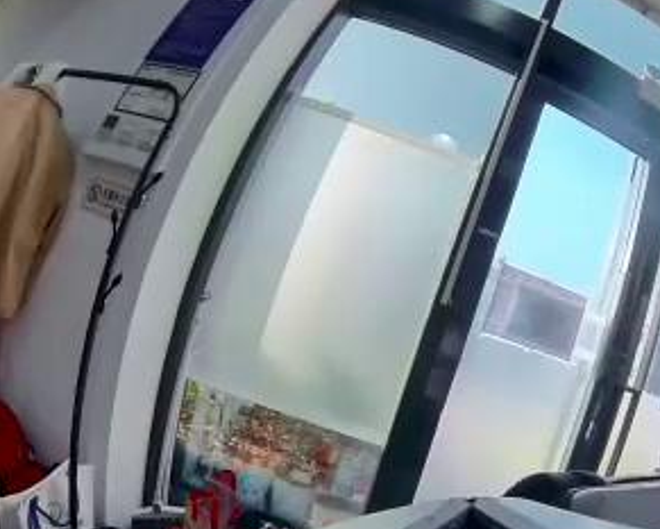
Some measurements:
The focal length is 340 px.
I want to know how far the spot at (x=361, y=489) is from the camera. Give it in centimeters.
roughly 134.5 cm
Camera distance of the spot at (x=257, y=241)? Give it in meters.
roughly 1.529 m
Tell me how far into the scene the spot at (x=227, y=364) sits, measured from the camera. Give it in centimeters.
roughly 146.9 cm
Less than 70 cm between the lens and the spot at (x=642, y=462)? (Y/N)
N
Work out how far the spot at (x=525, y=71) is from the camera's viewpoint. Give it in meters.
roughly 1.355 m
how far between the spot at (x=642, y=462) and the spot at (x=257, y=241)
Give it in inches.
roughly 81.4 in
